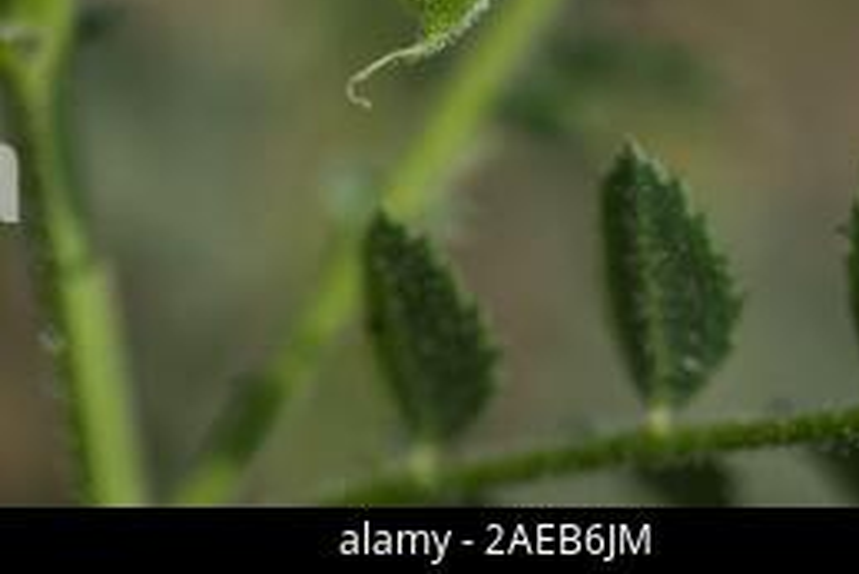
Question: What's nearer the camera in this picture, the green plant stem at (416, 174) or the green leaflet at (664, 283)?
Answer: The green leaflet.

Question: Can you estimate how wide the green leaflet at (664, 283) actually is? A rough figure will do.
Answer: 6 mm.

Question: How long is the green leaflet at (664, 283) please? A rough figure will do.
Answer: 12 mm.

